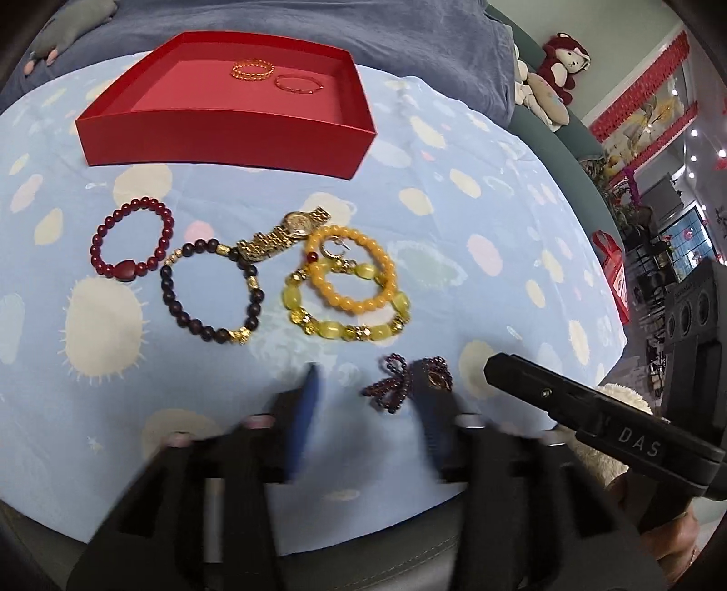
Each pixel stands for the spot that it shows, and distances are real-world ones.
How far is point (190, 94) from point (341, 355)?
303mm

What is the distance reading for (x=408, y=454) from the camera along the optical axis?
145mm

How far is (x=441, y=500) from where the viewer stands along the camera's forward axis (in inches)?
5.46

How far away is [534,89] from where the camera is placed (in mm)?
1180

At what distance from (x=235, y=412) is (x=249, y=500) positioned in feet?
0.276

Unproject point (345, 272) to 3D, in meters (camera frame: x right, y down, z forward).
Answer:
(-0.012, -0.015, 0.180)

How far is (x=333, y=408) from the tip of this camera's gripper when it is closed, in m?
0.032

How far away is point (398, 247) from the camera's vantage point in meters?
0.207

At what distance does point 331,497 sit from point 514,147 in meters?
0.655

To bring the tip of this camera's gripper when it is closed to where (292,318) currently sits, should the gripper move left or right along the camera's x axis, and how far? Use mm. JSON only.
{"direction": "left", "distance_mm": 40}

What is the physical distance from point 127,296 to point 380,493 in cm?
18.1

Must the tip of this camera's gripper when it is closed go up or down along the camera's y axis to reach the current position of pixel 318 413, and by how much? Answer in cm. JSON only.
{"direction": "down", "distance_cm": 2.7}

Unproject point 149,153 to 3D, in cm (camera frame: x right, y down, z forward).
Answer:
(-16.1, -10.6, 14.3)

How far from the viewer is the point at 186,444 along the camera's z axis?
0.062 metres

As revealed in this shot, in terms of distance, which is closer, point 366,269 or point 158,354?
point 158,354

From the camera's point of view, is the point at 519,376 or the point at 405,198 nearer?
the point at 519,376

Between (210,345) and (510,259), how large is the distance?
0.281 metres

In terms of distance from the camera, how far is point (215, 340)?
13.0 centimetres

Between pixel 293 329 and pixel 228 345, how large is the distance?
0.037 metres

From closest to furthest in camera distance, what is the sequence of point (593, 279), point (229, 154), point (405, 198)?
point (229, 154) → point (405, 198) → point (593, 279)

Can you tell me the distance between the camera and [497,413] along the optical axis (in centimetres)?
18.1

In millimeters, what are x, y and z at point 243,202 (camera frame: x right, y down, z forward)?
(-83, -64, 171)

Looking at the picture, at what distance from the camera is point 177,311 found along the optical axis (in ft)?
0.411

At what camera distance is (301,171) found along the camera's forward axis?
0.199 m

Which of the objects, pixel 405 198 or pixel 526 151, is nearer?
pixel 405 198

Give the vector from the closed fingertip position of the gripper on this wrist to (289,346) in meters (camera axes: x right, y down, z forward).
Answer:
(-0.040, -0.007, 0.016)

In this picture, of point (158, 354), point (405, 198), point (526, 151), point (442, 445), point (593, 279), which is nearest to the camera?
point (442, 445)
